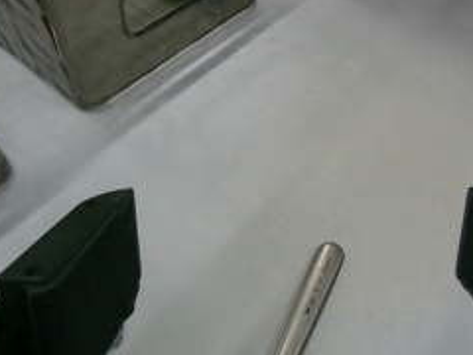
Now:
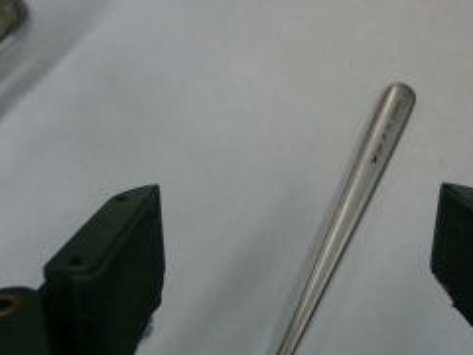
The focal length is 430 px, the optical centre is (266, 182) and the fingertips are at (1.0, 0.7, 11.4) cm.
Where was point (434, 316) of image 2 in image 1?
out of view
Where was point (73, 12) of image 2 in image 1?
[51, 173]
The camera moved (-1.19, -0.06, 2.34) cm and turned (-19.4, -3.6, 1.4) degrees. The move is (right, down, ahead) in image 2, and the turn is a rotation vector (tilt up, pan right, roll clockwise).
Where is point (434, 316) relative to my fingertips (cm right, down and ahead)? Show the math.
Same point in image 1: out of view, so can't triangulate
Depth ≈ 16.1 cm
Right of the camera = (x - centre x) × depth / focal length = (434 - 266) × 16.1 / 430 = 6.3 cm
Down from the camera = (y - centre y) × depth / focal length = (316 - 182) × 16.1 / 430 = 5.0 cm
Offset = (right, down, depth) - fingertips = (6.3, 5.0, 16.1) - (1.0, 0.7, 11.4) = (5.3, 4.3, 4.7) cm
Between the fingers? no
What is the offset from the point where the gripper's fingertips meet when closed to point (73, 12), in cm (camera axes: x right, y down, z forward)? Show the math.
Same point in image 1: (51, 173)
Lens distortion: small, but the parallax is too slight for a reliable depth
Depth ≈ 18.3 cm
Right of the camera = (x - centre x) × depth / focal length = (73 - 266) × 18.3 / 430 = -8.2 cm
Down from the camera = (y - centre y) × depth / focal length = (12 - 182) × 18.3 / 430 = -7.2 cm
Offset = (right, down, depth) - fingertips = (-8.2, -7.2, 18.3) - (1.0, 0.7, 11.4) = (-9.2, -7.9, 6.9) cm
Between the fingers? no
